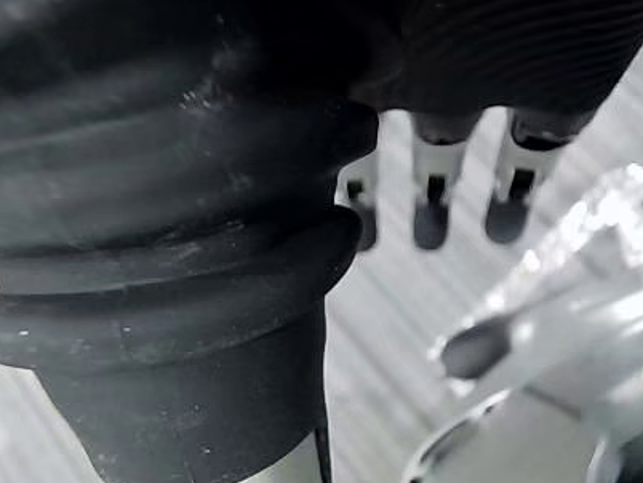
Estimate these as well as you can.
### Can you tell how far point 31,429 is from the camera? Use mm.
712

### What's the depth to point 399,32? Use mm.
69

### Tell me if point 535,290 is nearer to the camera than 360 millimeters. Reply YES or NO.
NO

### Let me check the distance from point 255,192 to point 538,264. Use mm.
558

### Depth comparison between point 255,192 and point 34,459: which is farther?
point 34,459

